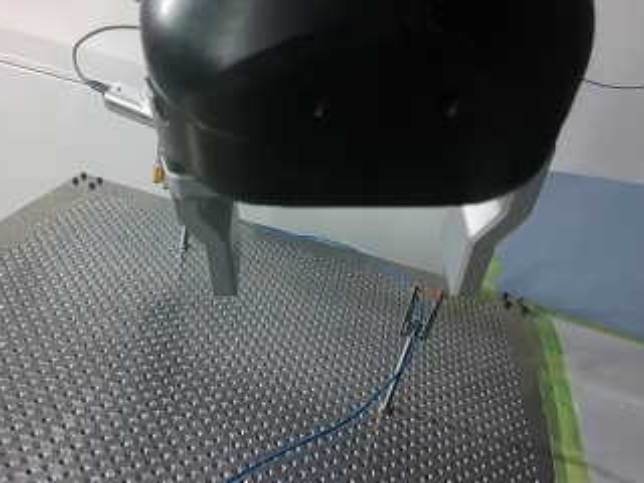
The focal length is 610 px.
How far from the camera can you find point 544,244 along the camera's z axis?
4.180 ft

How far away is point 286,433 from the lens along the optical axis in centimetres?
64.4

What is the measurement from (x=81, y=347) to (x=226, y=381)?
0.17 metres

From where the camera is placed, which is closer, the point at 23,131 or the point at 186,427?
the point at 186,427

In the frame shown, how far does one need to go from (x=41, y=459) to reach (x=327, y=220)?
1087mm

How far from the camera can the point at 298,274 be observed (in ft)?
3.15

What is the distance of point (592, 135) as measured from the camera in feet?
5.10

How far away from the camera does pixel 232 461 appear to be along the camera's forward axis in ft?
1.94

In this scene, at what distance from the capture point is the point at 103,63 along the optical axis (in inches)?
65.43

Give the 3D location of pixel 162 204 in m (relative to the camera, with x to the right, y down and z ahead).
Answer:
(-0.282, -0.066, 1.068)

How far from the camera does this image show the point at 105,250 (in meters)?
0.88

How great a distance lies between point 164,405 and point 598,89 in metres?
1.32

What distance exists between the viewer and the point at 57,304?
2.437 feet

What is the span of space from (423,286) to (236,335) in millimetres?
372

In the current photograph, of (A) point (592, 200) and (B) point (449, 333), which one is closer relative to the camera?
(B) point (449, 333)

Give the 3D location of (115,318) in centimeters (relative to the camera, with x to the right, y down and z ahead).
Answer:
(-25.6, 9.6, 74.7)

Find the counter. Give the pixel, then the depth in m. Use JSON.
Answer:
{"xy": [13, 333], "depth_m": 0.677}

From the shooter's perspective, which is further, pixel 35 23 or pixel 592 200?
pixel 35 23
